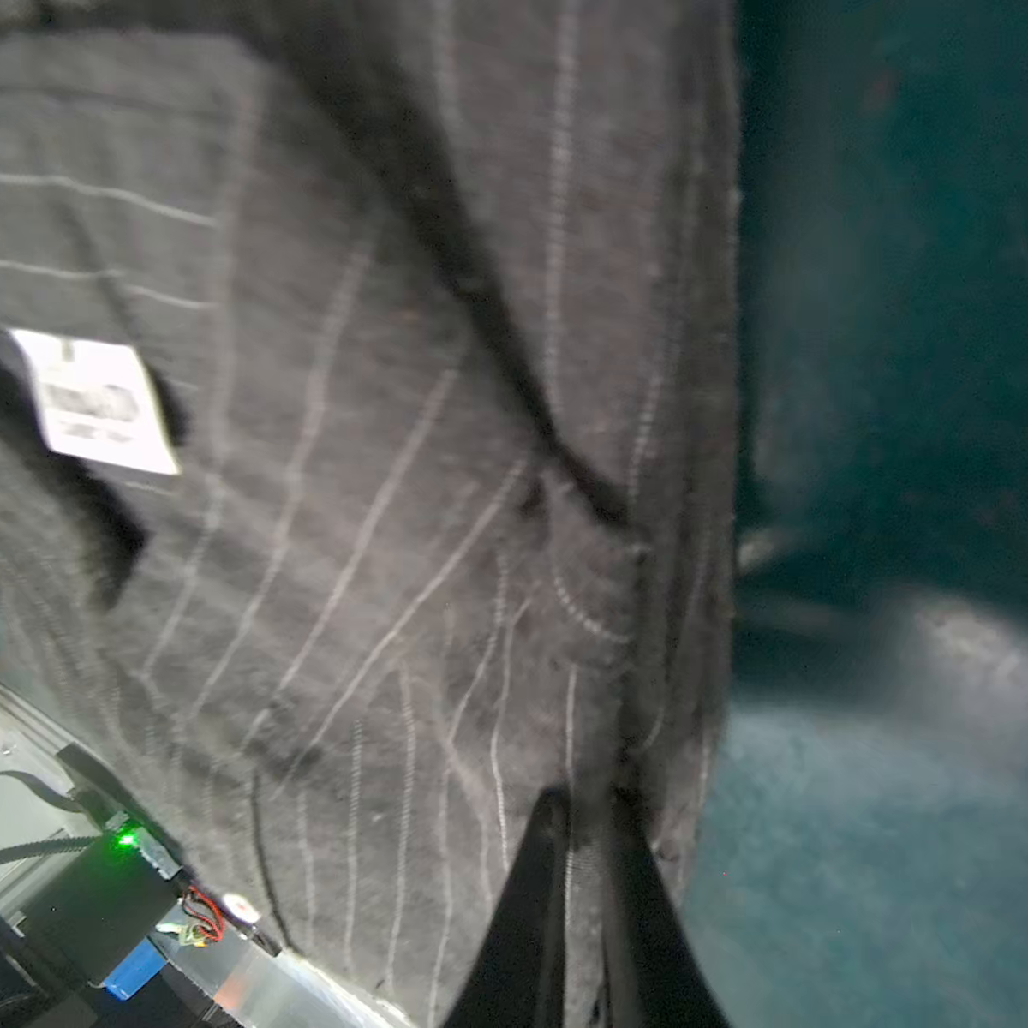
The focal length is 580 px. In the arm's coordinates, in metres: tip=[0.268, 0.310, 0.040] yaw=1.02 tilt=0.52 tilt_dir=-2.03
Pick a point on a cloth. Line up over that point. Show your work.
Cloth: pixel (391, 216)
Where the gripper would land: (624, 710)
Gap right in the image ≈ -0.019 m
Gap up in the image ≈ 0.085 m
Image right, in the arm's axes = (cos(yaw), sin(yaw)) = (cos(1.02), sin(1.02)) = (0.523, 0.852)
Image up, in the arm's axes = (-sin(yaw), cos(yaw)) = (-0.852, 0.523)
Move = gap right × image right + gap up × image up = -0.019 × (0.523, 0.852) + 0.085 × (-0.852, 0.523) = (-0.082, 0.028) m
Goal = tip + move = (0.268, 0.310) + (-0.082, 0.028) = (0.186, 0.338) m
Length of the move = √((-0.082)² + 0.028²) = 0.087 m
Lined up to begin with (within 0.02 m)? 0.087 ≥ 0.02, so no
